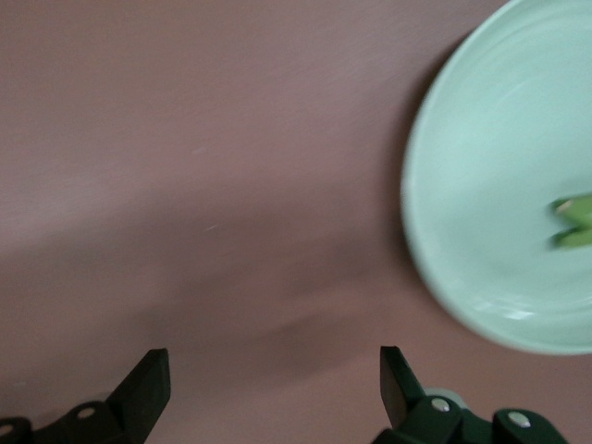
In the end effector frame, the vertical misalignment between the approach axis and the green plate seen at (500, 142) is 10.0 cm up.
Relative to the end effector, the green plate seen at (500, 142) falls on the right.
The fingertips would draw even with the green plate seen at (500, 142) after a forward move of 4.6 cm.
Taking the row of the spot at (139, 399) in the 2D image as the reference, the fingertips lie above it.
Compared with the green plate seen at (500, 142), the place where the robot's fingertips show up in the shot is lower.
